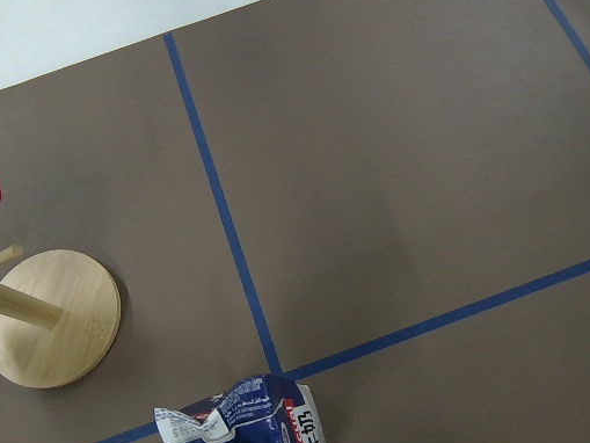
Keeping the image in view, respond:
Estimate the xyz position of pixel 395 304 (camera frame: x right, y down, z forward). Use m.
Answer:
(0.091, 0.075, 0.483)

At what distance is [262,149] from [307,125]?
52 mm

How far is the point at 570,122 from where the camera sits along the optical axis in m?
0.527

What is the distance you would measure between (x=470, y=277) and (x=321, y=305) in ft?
0.449

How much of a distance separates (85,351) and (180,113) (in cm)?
25.6

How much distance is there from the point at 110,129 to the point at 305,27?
23.6cm

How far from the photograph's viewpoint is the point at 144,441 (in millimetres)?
464

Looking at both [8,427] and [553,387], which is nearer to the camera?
[553,387]

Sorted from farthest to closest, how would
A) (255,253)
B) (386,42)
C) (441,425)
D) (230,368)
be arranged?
(386,42), (255,253), (230,368), (441,425)

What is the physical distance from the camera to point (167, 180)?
1.795 ft

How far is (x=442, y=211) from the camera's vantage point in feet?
1.669

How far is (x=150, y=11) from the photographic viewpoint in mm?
740

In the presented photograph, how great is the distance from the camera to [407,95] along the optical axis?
55.4 centimetres

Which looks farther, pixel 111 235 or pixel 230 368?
pixel 111 235

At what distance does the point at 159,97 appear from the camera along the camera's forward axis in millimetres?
581

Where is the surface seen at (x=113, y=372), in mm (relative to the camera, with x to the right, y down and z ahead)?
(-164, 137, 486)

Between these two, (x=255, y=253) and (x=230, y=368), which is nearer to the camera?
(x=230, y=368)

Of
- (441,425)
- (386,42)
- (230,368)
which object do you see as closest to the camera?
(441,425)

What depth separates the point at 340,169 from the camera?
0.533 meters

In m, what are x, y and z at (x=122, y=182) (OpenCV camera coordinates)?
(-0.174, -0.039, 0.551)

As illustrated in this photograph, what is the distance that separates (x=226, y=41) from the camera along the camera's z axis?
59.8cm

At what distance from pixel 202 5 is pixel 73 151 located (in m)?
0.292

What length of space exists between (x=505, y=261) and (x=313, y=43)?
302 mm
